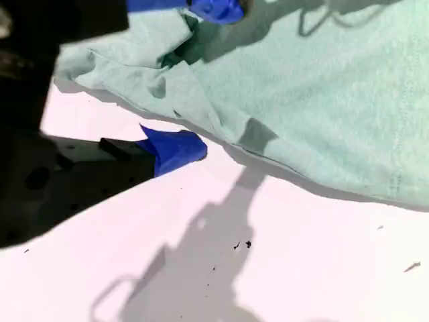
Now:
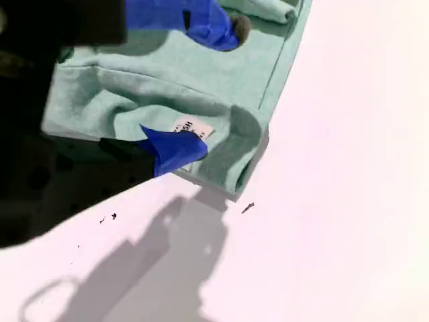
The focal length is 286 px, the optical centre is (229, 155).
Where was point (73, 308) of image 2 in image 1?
out of view
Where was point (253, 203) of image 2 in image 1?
[418, 265]
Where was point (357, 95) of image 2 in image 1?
out of view
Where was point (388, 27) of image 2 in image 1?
out of view
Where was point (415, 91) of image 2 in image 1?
out of view
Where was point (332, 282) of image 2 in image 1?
out of view
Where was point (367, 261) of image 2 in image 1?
out of view
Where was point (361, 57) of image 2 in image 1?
out of view
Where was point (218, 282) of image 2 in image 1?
out of view
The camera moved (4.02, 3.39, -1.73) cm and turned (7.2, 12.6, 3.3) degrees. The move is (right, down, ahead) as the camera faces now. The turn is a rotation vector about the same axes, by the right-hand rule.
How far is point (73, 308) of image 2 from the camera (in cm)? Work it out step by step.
Same point in image 1: out of view, so can't triangulate
Estimated depth ≈ 14.2 cm
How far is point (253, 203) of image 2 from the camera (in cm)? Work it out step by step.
Same point in image 1: (418, 265)
Lens distortion: too large to triangulate
Estimated depth ≈ 14.4 cm
